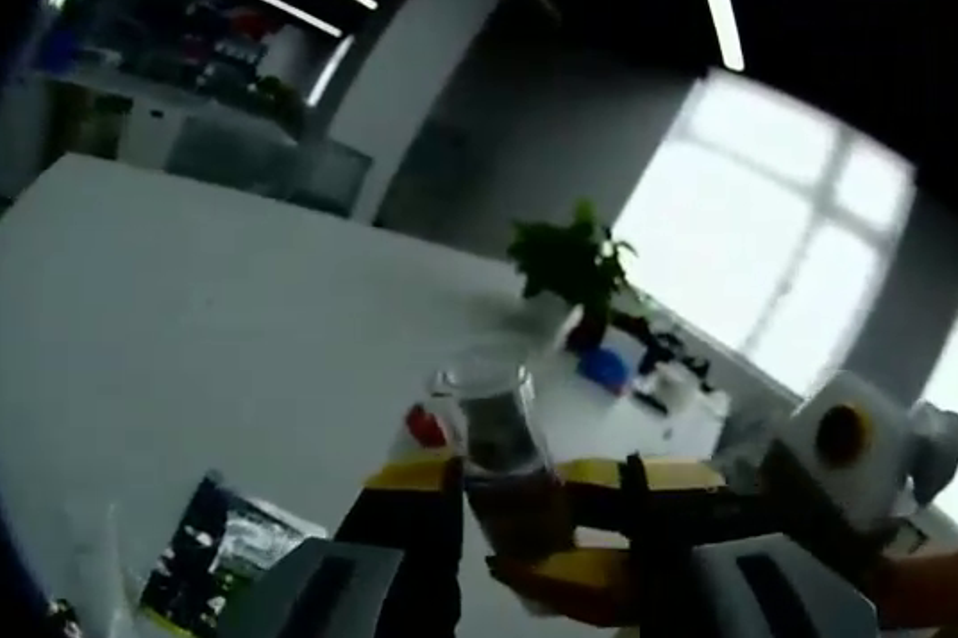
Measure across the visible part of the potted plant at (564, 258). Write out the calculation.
Physical size ~ 32.0 cm
Endpoints: (531, 223), (610, 306)
Size in pixels = sqrt((610 - 531)**2 + (306 - 223)**2) = 115 px
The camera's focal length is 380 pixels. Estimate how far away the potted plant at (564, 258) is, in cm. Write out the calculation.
Depth = focal length * physical size / size in pixels = 380 * 32.0 / 115 = 105.7 cm
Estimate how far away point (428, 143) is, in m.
3.265
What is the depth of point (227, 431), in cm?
25.7
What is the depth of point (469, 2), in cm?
215.9
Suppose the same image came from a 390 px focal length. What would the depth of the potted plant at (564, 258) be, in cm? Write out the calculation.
Depth = focal length * physical size / size in pixels = 390 * 32.0 / 115 = 108.5 cm
